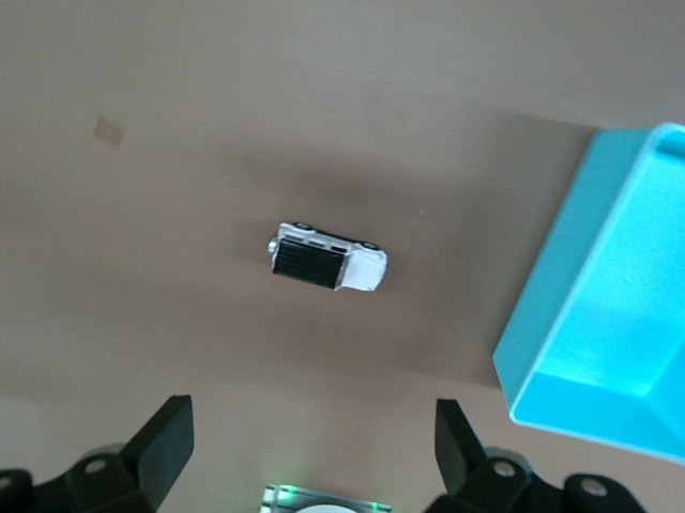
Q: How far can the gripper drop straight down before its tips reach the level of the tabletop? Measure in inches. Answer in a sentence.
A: The tips are 12.8 in up.
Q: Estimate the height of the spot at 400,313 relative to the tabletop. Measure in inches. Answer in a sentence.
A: Its height is 0.0 in.
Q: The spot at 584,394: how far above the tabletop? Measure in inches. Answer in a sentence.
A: It's 0.9 in up.
